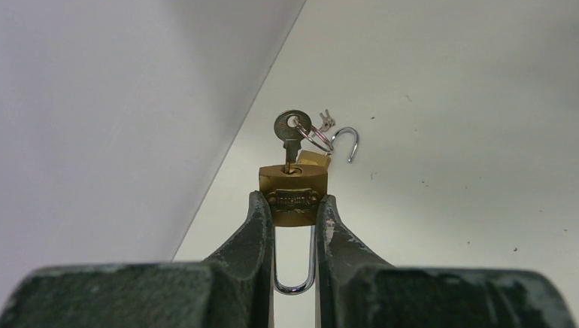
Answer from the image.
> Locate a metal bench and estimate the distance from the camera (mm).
No metal bench in view
